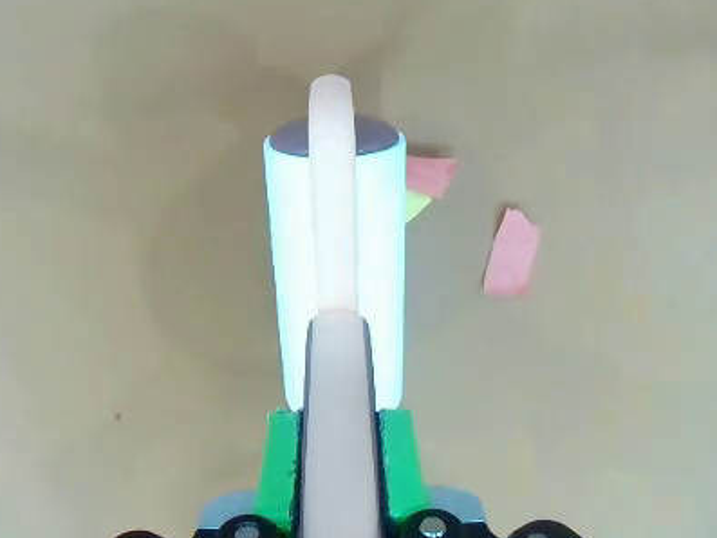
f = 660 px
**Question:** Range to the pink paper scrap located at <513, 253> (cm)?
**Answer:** Depth: 26.4 centimeters.

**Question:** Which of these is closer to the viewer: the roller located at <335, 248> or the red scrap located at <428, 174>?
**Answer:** Should be the roller.

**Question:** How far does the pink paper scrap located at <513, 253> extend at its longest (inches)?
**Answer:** I'd say 1.4 inches.

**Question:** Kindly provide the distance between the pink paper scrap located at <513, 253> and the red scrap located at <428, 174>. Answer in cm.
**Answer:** Close to 5.2 centimeters.

